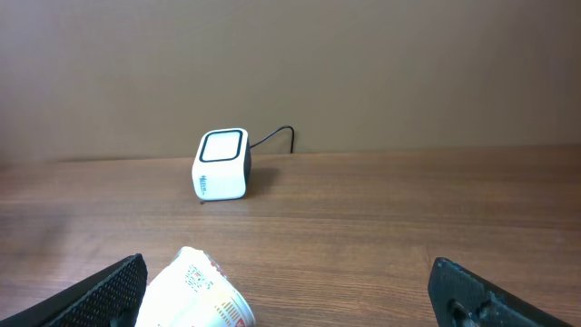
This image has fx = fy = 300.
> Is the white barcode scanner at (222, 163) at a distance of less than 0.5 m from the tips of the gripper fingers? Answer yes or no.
Yes
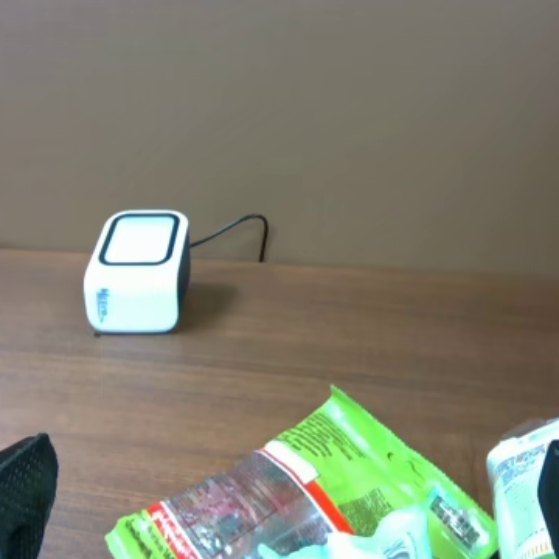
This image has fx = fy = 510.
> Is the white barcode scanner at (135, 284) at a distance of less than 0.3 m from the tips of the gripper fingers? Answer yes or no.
No
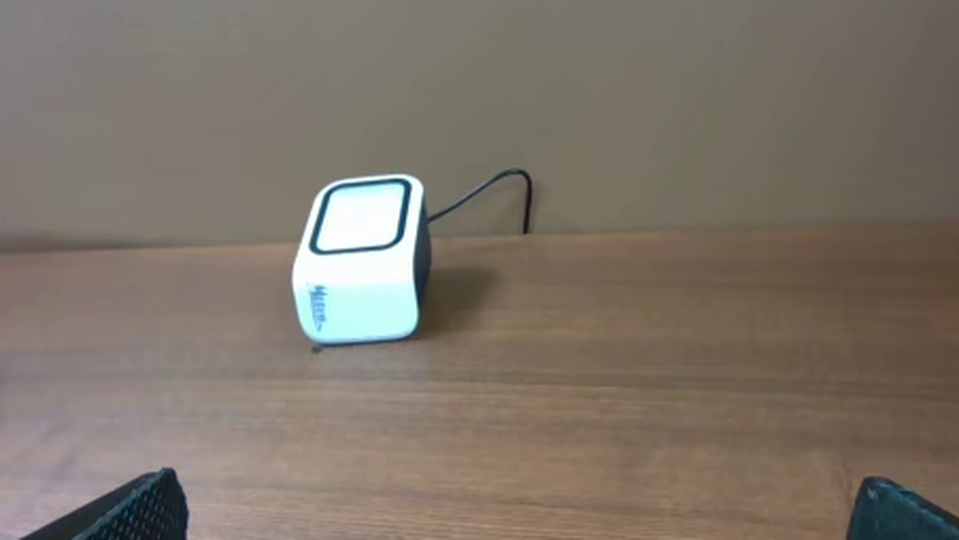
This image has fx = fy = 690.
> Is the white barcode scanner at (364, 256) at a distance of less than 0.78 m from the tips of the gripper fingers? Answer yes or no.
Yes
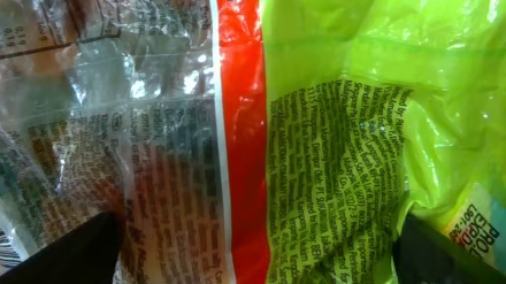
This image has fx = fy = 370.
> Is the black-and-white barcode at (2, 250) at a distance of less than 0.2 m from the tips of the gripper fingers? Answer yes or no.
Yes
